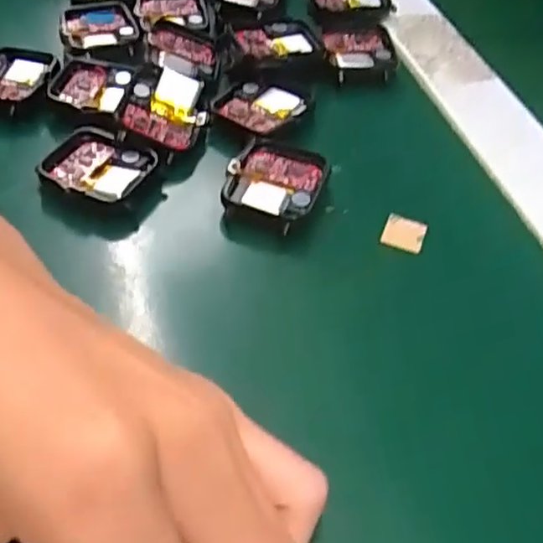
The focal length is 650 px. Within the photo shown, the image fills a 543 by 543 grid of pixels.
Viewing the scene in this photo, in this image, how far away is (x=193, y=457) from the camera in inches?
5.13

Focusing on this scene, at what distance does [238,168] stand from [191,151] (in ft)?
0.090

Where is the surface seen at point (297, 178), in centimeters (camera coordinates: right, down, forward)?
(1.0, -3.8, 27.1)

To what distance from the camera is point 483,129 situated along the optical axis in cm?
32.4

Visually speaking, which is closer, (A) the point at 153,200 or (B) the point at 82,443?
(B) the point at 82,443

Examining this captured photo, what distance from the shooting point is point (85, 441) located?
114 millimetres

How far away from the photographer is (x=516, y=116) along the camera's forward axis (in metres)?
0.326

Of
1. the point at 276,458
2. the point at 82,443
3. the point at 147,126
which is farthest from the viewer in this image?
the point at 147,126

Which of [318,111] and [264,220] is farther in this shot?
[318,111]

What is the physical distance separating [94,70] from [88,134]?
48 millimetres

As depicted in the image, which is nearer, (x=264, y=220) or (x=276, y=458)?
(x=276, y=458)

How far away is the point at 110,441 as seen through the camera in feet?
0.382

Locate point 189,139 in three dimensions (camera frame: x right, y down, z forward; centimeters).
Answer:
(-3.6, -5.8, 28.7)

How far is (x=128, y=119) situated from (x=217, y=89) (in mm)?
50

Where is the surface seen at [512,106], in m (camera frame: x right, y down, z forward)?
(0.114, -0.079, 0.328)

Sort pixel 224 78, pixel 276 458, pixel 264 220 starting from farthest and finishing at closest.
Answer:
pixel 224 78
pixel 264 220
pixel 276 458

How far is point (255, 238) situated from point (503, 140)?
141 mm

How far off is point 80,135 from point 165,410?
17.9cm

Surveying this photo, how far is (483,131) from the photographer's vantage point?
0.324 m

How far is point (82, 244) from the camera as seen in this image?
0.265 metres

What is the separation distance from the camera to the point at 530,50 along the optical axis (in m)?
0.926

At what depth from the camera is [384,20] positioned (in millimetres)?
367
